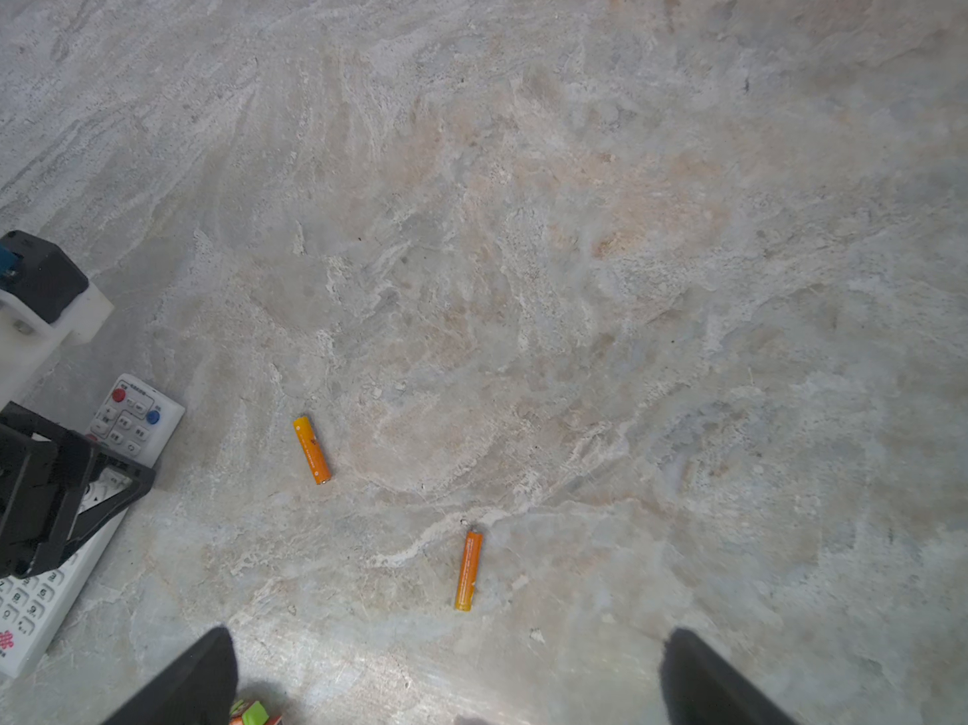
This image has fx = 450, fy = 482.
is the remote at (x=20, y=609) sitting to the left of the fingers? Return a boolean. True
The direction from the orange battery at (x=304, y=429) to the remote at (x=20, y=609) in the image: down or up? Down.
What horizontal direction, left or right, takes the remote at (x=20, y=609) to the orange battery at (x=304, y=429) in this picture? Right.
